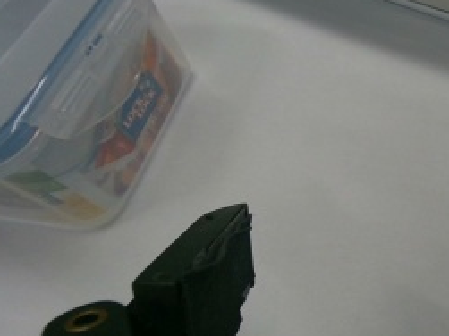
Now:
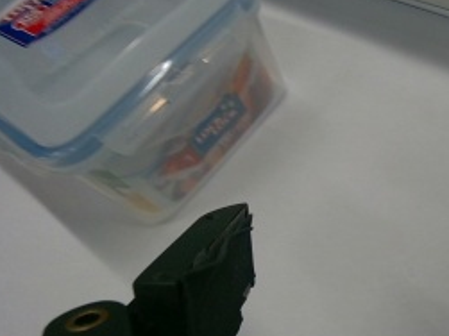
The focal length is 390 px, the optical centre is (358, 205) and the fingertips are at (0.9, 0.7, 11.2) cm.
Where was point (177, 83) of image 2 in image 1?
[95, 58]
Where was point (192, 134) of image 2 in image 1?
[119, 118]
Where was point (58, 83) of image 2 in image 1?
out of view
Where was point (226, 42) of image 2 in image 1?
[129, 14]
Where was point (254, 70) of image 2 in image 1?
[160, 49]
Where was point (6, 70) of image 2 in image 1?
out of view
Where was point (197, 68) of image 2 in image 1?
[110, 42]
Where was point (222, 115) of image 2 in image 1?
[142, 96]
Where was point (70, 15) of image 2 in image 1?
out of view
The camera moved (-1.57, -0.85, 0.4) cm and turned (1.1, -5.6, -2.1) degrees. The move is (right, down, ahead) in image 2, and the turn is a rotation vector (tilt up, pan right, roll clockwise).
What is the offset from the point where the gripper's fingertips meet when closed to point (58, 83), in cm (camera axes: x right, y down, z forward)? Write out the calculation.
Match in image 1: out of view, so can't triangulate
Depth ≈ 16.3 cm
Right of the camera ≈ -12.7 cm
Down from the camera ≈ -5.2 cm
From the fingertips = (right, down, depth) - fingertips = (-12.7, -5.2, 16.3) - (0.9, 0.7, 11.2) = (-13.6, -5.9, 5.1) cm
Between the fingers? no
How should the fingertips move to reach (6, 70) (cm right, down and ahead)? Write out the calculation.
Match in image 1: out of view, so can't triangulate
Depth ≈ 17.4 cm
Right of the camera ≈ -15.9 cm
Down from the camera ≈ -6.1 cm
From the fingertips = (right, down, depth) - fingertips = (-15.9, -6.1, 17.4) - (0.9, 0.7, 11.2) = (-16.8, -6.8, 6.2) cm
Between the fingers? no
